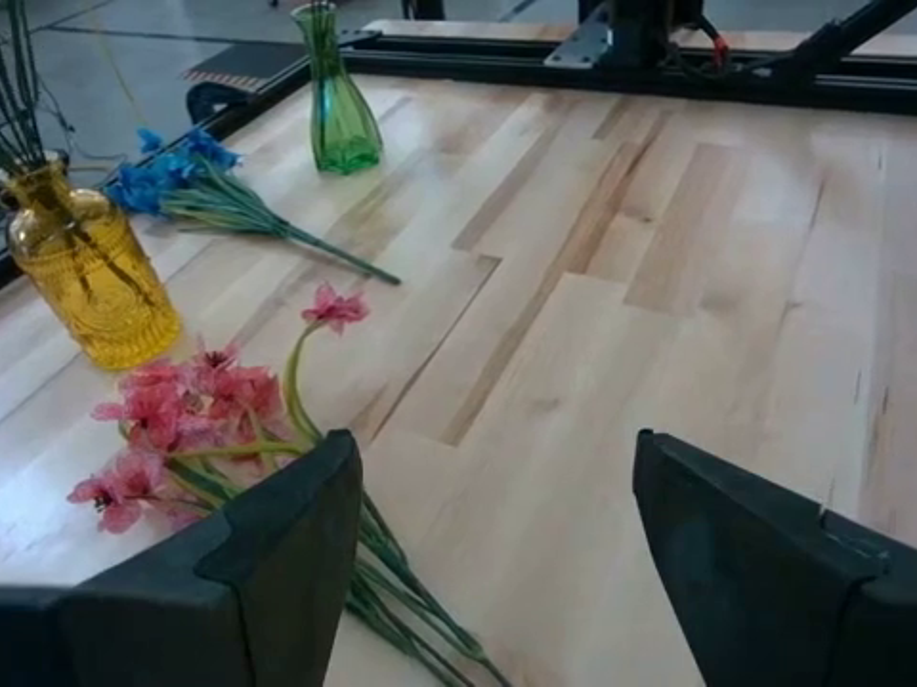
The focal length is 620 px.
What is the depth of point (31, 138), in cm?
32.2
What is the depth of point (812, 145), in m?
0.482
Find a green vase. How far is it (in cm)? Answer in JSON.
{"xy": [348, 144], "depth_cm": 54.3}
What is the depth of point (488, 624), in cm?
25.1
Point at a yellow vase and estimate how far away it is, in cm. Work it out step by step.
Location: (71, 241)
Endpoints: (45, 297), (131, 231)
Size in the image = sqrt((131 - 45)^2 + (297 - 231)^2) = 108 px
Actual size ≈ 6.2 cm
Distance = focal length * actual size / size in the image = 620 * 6.2 / 108 = 35.6 cm
